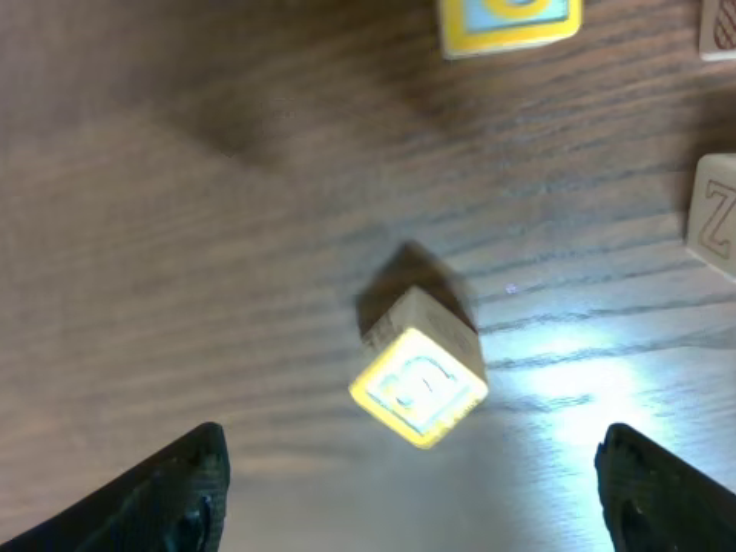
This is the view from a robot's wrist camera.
Query: In this wrist-cam shot, is the yellow cube seen at <488, 25> right of the fingers? (Y/N)
Result: Y.
Query: The yellow cube seen at <488, 25> relative to the end effector axis, up/down, as seen from the wrist camera?
Result: Up 2.9 inches.
Query: How much more forward travel do the fingers need to be level with the yellow cube seen at <488, 25>?
Result: 2.0 inches.
